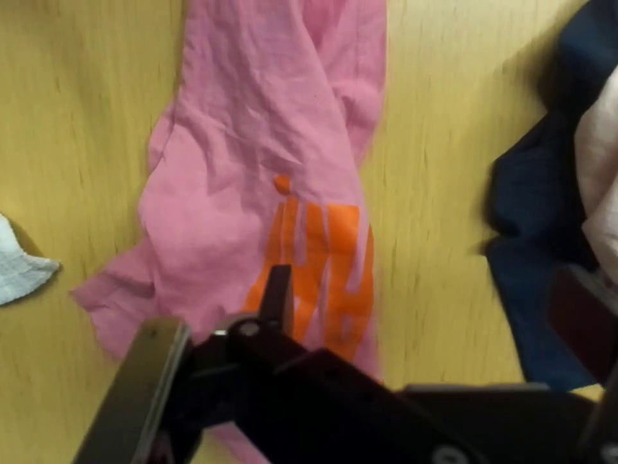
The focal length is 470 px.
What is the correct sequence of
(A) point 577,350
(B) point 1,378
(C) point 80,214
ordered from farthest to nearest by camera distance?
(B) point 1,378
(C) point 80,214
(A) point 577,350

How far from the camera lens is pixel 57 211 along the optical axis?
320 millimetres

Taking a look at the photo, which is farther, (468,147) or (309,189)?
(468,147)

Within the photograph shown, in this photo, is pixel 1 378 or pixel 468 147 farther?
pixel 1 378

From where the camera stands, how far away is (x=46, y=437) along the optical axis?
36.8 centimetres

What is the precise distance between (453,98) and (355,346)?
0.158m

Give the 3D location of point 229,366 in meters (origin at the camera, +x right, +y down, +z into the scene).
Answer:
(-0.018, 0.032, 0.112)

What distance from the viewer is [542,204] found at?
27.0 centimetres

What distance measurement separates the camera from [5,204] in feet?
1.051

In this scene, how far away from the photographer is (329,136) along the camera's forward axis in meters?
0.252

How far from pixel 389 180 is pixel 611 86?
128 mm

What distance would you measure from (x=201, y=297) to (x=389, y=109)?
161 millimetres

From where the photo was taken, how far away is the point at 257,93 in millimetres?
256

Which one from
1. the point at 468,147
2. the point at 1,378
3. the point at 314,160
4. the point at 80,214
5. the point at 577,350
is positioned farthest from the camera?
the point at 1,378

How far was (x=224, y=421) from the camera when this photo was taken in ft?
0.386

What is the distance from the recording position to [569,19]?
259mm

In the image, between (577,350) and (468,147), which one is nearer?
(577,350)

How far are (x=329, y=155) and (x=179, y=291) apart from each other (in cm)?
12.1

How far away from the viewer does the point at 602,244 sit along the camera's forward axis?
235 millimetres

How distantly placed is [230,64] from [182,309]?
0.476 feet

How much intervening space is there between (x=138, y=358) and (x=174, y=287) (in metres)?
0.186

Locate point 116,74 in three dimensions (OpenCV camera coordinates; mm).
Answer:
(-115, -95, 294)

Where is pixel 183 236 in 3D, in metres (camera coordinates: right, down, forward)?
(-0.073, 0.003, 0.283)
